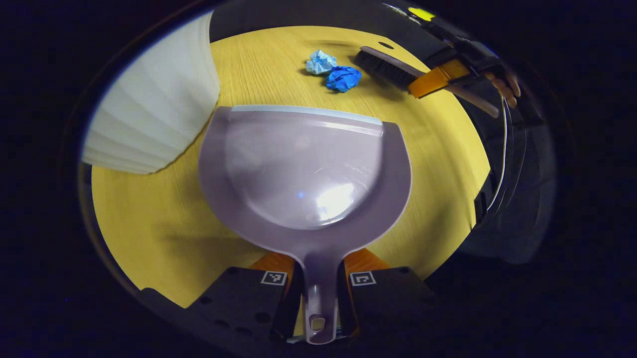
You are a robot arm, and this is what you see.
Estimate, in the real 3D scene, the distance from the surface at (422, 241) to the surface at (232, 245). Answer: ~275 mm
Estimate the distance between the camera and the surface at (213, 184). Answer: ~126 mm
I want to know how far the surface at (377, 229) is from the camera. Answer: ~127 mm
What's the depth to the surface at (422, 241)? Answer: ~201 mm
Give me the range from the camera to the surface at (242, 106). Answer: ~152 mm
Please tell me the depth of the surface at (290, 147) as seen from the camera. Answer: ~163 mm
If you stretched a string from the surface at (377, 229) straight to the surface at (290, 147), how long would it be? Answer: ~125 mm
